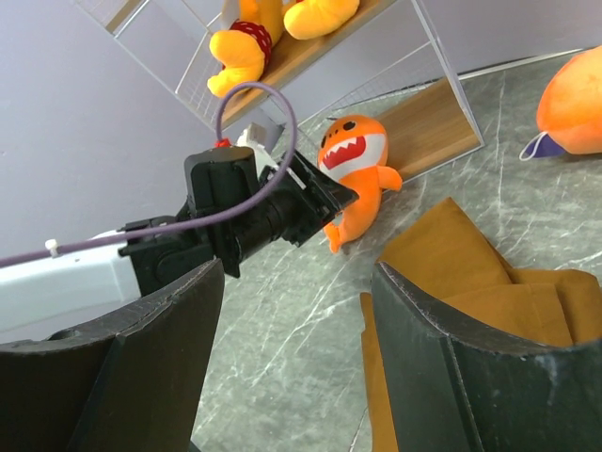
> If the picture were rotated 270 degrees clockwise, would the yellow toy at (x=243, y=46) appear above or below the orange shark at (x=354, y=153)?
Below
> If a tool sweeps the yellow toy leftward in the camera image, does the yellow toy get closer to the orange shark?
No
